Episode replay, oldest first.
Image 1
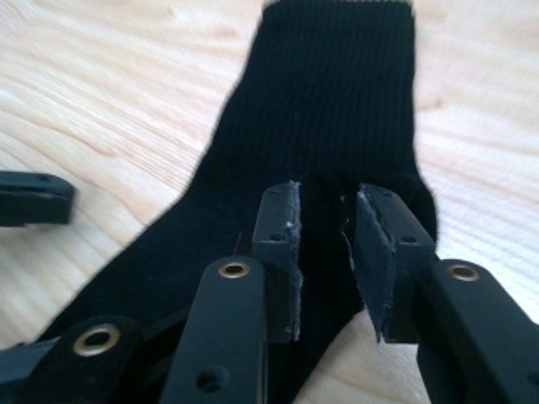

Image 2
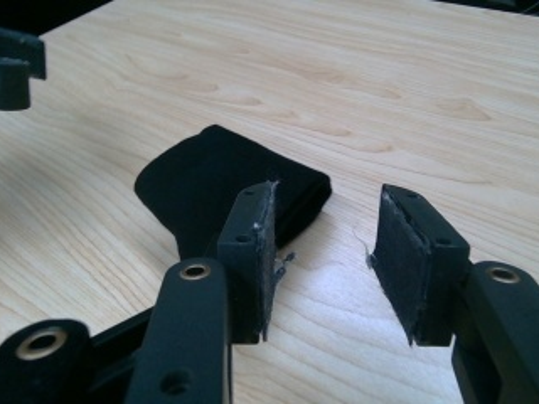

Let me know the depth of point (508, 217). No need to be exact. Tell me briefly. Maybe 19 cm.
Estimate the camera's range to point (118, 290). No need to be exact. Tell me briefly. Roughly 21 cm.
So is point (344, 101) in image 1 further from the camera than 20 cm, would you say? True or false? false
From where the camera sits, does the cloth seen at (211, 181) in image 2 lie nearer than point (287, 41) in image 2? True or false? true
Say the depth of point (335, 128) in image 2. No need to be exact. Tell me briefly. Approximately 27 cm.
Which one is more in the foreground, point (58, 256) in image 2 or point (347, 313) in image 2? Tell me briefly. The closer one is point (347, 313) in image 2.
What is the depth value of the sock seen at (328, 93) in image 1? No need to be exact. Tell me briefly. I'd say 16 cm.
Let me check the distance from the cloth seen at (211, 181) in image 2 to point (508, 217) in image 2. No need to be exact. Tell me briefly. Looks like 16 cm.
